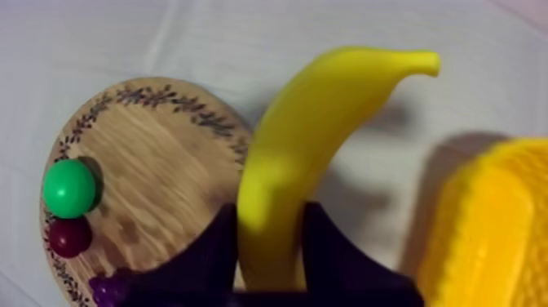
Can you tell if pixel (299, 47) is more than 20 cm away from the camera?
Yep.
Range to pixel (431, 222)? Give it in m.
That's 0.276 m.
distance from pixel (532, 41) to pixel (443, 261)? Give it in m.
It's about 0.302 m.
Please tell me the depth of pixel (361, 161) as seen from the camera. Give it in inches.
That's 11.3 in.
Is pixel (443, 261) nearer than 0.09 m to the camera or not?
Nope.
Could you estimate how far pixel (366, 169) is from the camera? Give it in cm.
28.7 cm, roughly.
